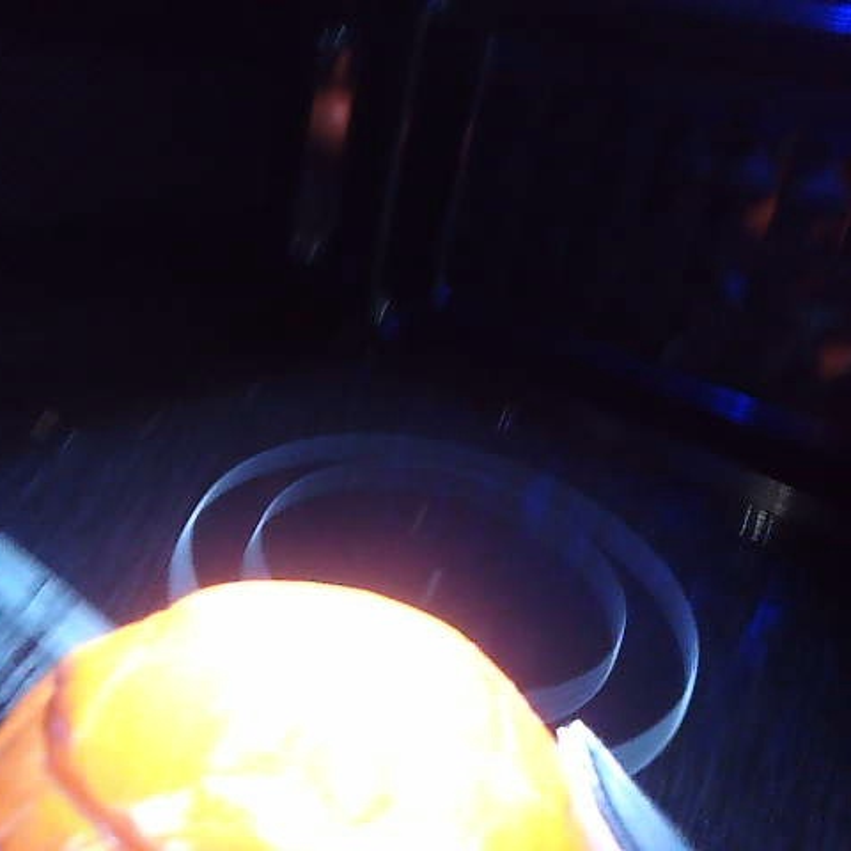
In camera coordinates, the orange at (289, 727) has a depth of 0.072 m.
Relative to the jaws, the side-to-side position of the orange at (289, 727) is 0.004 m right.
